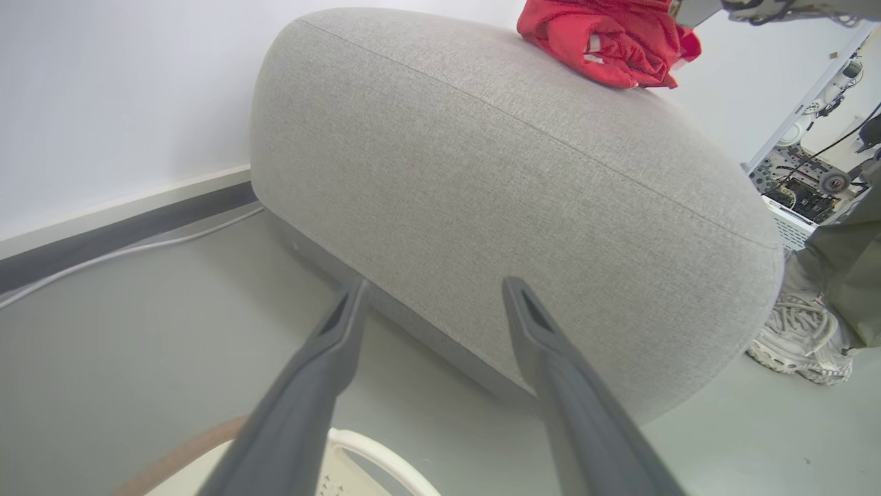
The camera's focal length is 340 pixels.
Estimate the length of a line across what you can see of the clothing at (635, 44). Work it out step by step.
True span: about 18.7 cm
Opposite edges: (533, 44), (700, 44)
Apparent span = 700 - 533 = 167 px
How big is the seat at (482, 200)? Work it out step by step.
True span: about 53.1 cm
Opposite edges: (253, 102), (763, 321)
Apparent span = sqrt((763 - 253)^2 + (321 - 102)^2) = 555 px
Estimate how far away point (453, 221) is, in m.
0.303
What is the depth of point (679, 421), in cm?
54.0
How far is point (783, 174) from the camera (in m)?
1.702
